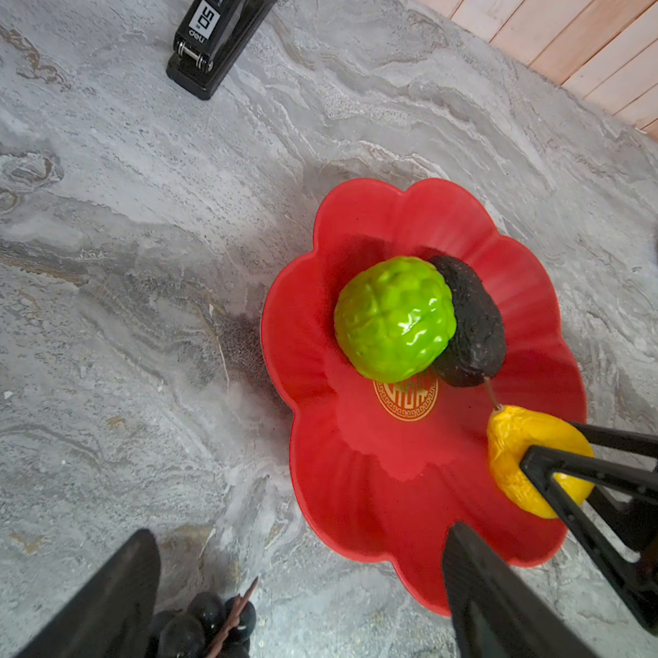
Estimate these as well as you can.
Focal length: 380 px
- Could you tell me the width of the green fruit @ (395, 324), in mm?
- 71 mm
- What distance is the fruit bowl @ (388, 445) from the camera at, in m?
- 0.266 m
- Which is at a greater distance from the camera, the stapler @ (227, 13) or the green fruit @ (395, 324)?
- the stapler
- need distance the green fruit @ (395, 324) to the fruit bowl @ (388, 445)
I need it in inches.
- 3.8 in
